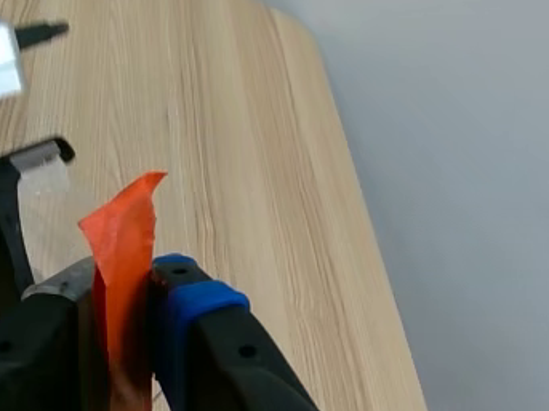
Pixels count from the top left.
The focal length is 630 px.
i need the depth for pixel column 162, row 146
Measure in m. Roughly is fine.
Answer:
0.62 metres
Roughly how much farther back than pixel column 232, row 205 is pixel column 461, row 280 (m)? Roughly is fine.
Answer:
0.45 metres
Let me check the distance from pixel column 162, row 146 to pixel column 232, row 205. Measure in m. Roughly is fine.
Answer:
0.09 metres
